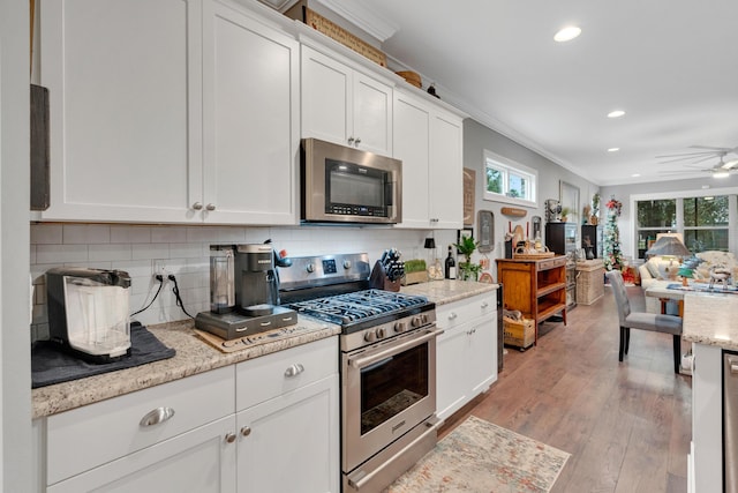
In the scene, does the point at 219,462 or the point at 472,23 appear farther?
the point at 472,23

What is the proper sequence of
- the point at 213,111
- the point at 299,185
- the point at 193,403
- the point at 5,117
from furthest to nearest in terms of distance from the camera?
the point at 299,185 → the point at 213,111 → the point at 193,403 → the point at 5,117

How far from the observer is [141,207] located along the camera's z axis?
4.25 feet

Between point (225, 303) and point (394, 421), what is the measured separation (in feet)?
3.55

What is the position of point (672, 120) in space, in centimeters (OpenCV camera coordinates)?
(384, -159, 435)

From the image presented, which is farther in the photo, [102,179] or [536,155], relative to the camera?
[536,155]

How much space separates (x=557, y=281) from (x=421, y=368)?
385cm

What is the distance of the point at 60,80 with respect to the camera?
1.11m

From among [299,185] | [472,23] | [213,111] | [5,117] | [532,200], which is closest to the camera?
[5,117]

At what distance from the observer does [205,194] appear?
4.78ft

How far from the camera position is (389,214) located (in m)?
2.20

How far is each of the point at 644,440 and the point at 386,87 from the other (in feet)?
9.36

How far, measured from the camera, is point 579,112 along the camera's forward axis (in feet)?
13.4

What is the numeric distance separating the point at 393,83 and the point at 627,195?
9574mm

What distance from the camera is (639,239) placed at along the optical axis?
29.6 ft

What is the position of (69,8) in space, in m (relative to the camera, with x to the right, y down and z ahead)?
(-0.98, -0.78, 1.13)

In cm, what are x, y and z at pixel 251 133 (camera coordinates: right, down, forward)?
(-55, -53, 160)

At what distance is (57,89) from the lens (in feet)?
3.63

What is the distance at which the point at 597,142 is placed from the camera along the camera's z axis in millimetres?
5406

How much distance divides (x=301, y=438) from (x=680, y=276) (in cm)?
499

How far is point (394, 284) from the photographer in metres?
2.43

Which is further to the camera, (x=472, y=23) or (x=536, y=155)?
(x=536, y=155)

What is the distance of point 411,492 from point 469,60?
10.1ft
